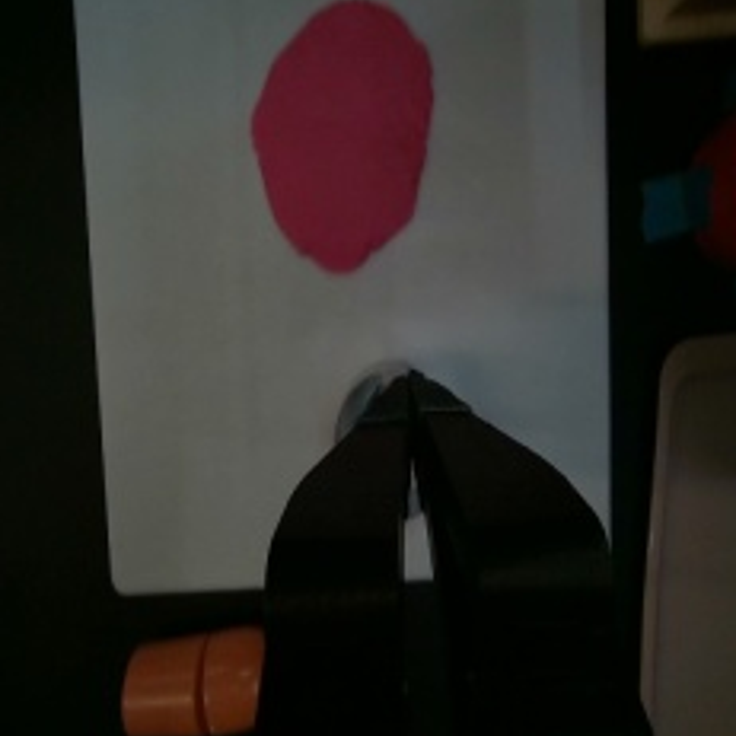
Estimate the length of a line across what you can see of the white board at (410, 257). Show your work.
Physical span ~ 25.8 cm
Edge pixels: (94, 264), (603, 254)
Apparent span = sqrt((603 - 94)**2 + (264 - 254)**2) = 509 px
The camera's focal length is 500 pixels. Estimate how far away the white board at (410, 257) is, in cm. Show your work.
Distance from the camera = focal length * physical span / apparent span = 500 * 25.8 / 509 = 25.3 cm
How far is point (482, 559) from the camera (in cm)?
7.2
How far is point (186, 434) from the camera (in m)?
0.256
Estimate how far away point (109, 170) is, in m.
0.252
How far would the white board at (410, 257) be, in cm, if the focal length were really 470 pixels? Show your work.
Distance from the camera = focal length * physical span / apparent span = 470 * 25.8 / 509 = 23.8 cm
